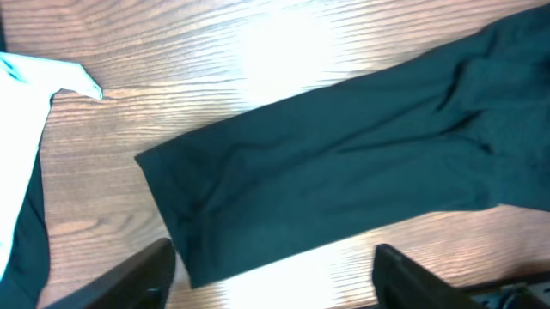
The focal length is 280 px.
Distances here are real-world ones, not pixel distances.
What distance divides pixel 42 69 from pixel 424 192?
1.707 ft

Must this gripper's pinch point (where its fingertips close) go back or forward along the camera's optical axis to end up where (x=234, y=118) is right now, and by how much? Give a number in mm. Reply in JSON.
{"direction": "forward", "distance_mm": 268}

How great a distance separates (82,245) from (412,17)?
21.21 inches

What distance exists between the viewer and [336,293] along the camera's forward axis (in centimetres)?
42.6

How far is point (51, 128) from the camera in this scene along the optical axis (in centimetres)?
33.9

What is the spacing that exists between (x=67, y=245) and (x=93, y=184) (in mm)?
89

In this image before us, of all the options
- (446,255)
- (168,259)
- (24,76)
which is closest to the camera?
(168,259)

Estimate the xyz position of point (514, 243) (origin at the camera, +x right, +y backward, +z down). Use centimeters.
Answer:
(39.2, -45.4, 14.5)

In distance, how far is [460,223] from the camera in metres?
0.435

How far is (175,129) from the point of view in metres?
0.358

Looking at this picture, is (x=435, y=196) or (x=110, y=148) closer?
(x=110, y=148)

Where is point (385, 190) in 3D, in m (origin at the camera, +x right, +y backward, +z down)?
(0.159, -0.404, 0.051)

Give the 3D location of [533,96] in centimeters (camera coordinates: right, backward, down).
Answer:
(37.6, -40.4, -8.6)

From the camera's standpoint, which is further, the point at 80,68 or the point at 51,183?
the point at 51,183

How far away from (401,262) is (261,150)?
0.304 meters

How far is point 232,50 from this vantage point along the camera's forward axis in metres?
0.353

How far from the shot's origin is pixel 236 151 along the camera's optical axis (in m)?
0.369

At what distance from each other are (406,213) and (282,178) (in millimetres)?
194

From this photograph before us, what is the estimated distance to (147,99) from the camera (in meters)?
0.349

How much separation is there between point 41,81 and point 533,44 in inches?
25.33

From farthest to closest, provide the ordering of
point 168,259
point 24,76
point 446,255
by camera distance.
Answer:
point 446,255
point 24,76
point 168,259

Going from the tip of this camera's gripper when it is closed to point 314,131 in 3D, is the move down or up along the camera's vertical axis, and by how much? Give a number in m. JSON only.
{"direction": "up", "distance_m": 0.066}

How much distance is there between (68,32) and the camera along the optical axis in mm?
325

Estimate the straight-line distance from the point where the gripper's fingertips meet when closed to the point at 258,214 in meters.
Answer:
0.293

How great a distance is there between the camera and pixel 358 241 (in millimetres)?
418

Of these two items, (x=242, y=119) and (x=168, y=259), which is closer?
(x=168, y=259)

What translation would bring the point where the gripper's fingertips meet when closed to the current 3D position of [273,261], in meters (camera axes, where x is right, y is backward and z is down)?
(-0.002, -0.302, 0.118)
